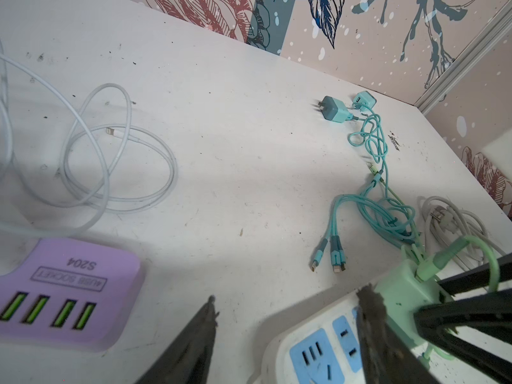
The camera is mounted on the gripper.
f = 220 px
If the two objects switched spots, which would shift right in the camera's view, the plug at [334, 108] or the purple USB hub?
the purple USB hub
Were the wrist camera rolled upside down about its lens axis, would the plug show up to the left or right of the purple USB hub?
left
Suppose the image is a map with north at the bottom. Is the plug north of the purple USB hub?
no
